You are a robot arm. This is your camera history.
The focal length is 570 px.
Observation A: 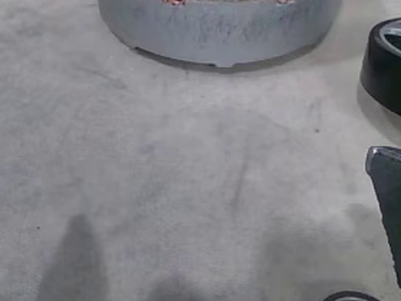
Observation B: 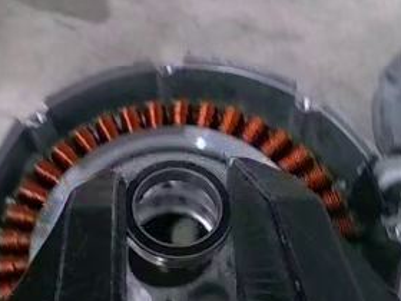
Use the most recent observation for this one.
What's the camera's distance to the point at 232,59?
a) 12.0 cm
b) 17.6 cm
b
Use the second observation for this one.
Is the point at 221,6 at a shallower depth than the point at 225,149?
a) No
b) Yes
a
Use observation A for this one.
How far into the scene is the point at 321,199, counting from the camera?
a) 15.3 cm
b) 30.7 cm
a
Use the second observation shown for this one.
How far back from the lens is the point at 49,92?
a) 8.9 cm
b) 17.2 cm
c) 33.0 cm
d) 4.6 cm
b
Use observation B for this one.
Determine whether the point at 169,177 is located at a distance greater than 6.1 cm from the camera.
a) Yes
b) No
a
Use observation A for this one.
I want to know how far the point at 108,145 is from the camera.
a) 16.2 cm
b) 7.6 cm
a
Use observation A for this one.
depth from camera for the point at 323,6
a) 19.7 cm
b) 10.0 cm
a
